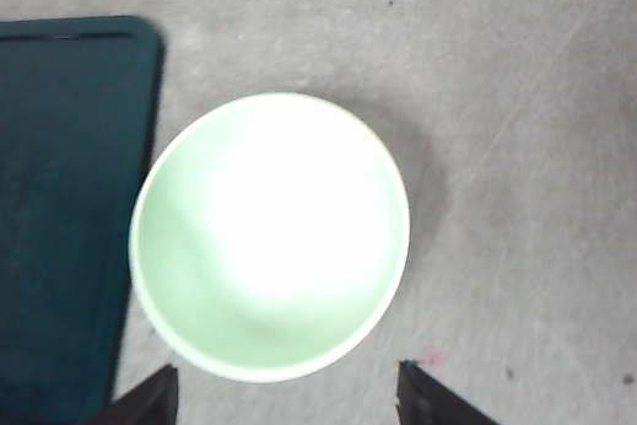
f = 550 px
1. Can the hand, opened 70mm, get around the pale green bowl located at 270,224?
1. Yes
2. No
2
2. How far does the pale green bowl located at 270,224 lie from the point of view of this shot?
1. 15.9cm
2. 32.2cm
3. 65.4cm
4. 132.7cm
2
